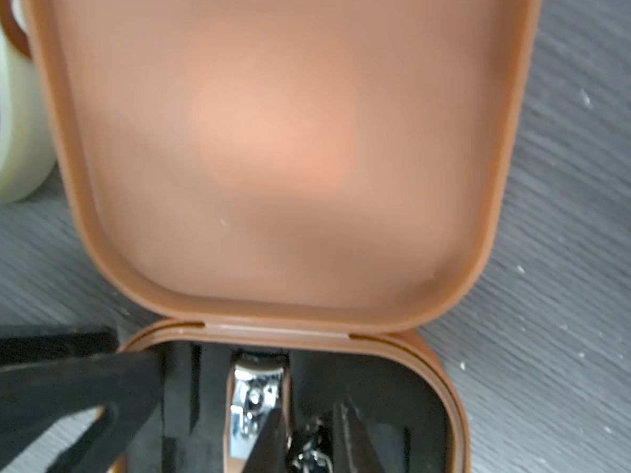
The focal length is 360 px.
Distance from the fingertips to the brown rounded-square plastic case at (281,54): 8.6 cm.
